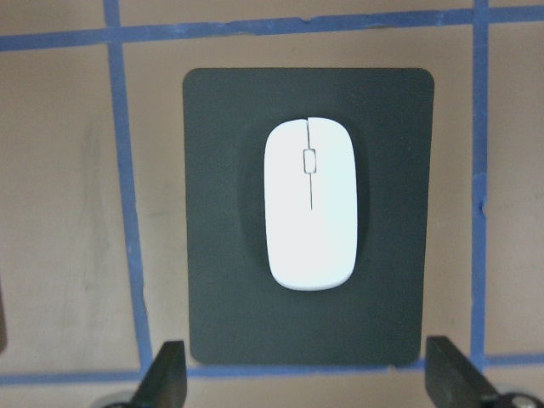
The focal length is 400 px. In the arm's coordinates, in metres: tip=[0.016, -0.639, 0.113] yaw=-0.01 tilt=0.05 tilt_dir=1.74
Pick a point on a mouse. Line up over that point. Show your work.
Mouse: at (310, 174)
Going straight down, the gripper lands at: (293, 283)
Offset right in the picture ≈ 0.011 m
Offset up in the picture ≈ 0.070 m
Picture right, in the arm's axes = (cos(yaw), sin(yaw)) = (cos(-0.01), sin(-0.01)) = (1.000, -0.010)
Picture up, in the arm's axes = (-sin(yaw), cos(yaw)) = (0.010, 1.000)
Move = offset right × picture right + offset up × picture up = 0.011 × (1.000, -0.010) + 0.070 × (0.010, 1.000) = (0.012, 0.070) m
Target = tip + move = (0.016, -0.639) + (0.012, 0.070) = (0.028, -0.569) m
Distance to move = √(0.012² + 0.070²) = 0.071 m
Lined up to begin with (within 0.02 m)? 0.071 ≥ 0.02, so no
